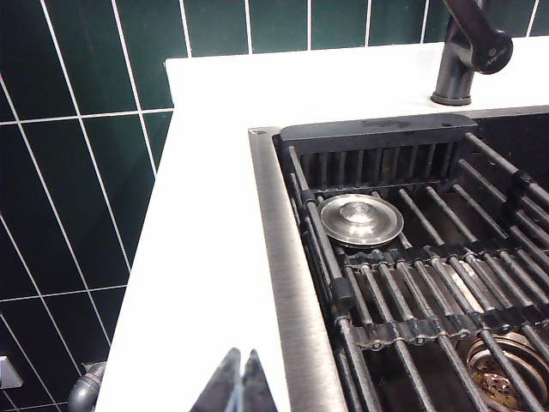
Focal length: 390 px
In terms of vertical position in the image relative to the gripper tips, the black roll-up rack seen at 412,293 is further up.
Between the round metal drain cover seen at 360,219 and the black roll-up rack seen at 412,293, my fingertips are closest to the black roll-up rack.
